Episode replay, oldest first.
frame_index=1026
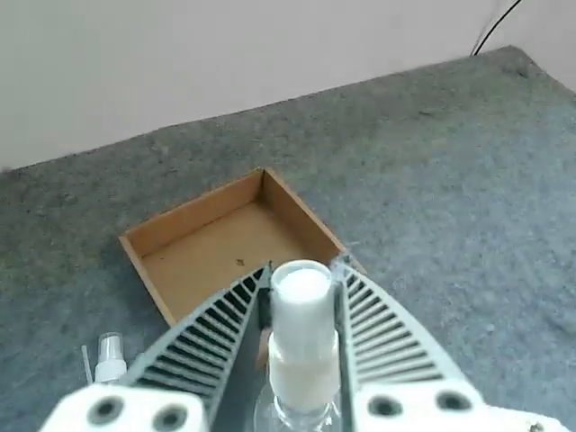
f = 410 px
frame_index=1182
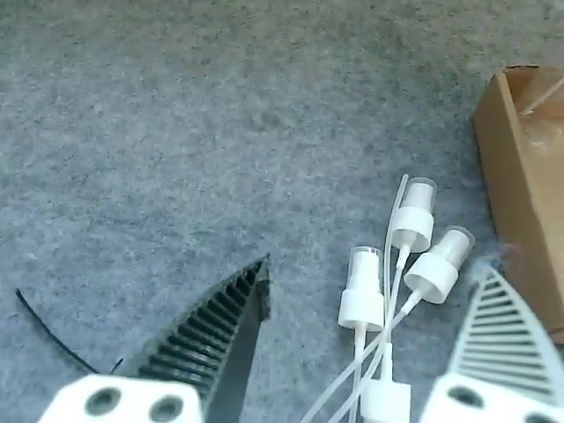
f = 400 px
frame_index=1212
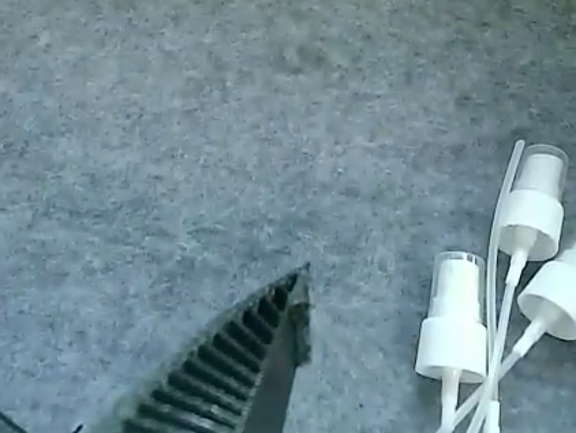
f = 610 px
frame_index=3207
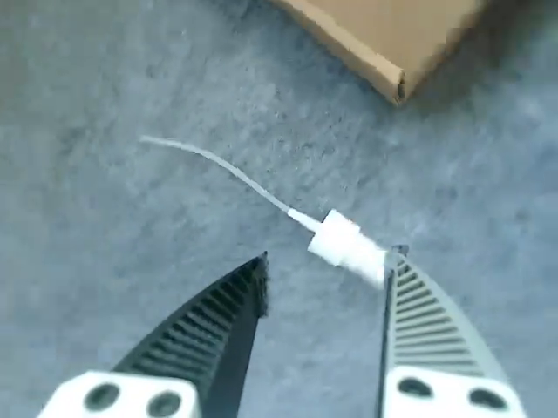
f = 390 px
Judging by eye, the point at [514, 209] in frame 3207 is 177 mm from the camera.
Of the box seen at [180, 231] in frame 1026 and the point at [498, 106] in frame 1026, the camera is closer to the box seen at [180, 231] in frame 1026.
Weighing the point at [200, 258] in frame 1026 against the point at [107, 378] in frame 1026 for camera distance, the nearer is the point at [107, 378] in frame 1026.
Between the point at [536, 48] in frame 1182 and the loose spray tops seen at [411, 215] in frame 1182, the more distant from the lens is the point at [536, 48] in frame 1182.
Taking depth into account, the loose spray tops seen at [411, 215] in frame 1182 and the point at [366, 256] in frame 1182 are 34 mm apart.
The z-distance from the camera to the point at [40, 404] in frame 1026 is 298 mm.
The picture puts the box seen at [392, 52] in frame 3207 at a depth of 184 mm.
